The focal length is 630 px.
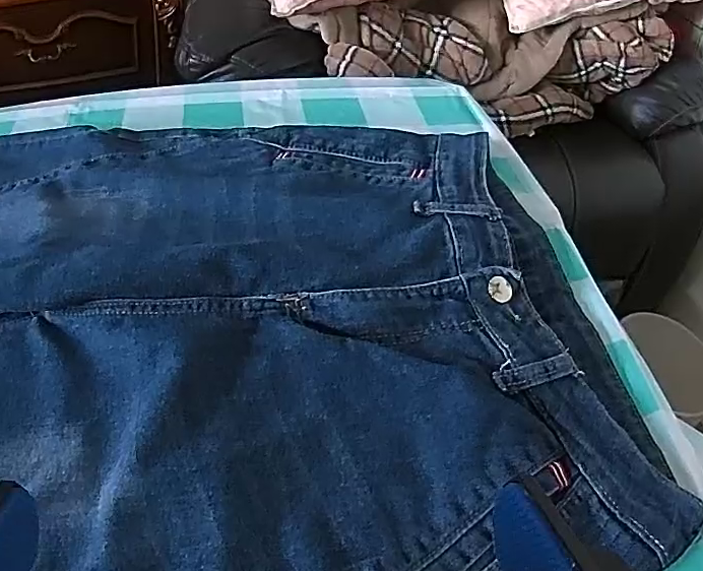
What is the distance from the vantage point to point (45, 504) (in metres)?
0.25

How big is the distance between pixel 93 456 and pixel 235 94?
0.42m

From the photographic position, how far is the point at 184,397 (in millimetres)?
302

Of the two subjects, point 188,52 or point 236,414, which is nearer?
point 236,414

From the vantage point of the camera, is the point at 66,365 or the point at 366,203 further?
the point at 366,203

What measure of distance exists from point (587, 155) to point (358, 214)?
60.5 centimetres

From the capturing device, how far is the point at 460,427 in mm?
301

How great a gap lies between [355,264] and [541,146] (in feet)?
1.97

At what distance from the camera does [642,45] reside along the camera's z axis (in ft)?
2.73

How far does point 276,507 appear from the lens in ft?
0.87

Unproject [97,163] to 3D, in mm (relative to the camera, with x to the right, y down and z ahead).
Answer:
(-198, -99, 460)

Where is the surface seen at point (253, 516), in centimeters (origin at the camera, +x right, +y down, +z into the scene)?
(-4.1, 10.1, 26.0)

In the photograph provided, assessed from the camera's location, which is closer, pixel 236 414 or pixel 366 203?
pixel 236 414

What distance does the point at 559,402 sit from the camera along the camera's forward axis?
320mm

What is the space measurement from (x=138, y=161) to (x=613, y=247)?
0.75 m

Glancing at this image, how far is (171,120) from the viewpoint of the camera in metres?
0.55

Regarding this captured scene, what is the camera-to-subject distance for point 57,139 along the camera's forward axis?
1.626 ft

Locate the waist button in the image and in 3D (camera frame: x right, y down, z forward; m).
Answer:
(499, 289), at (0.089, 0.002, 0.370)
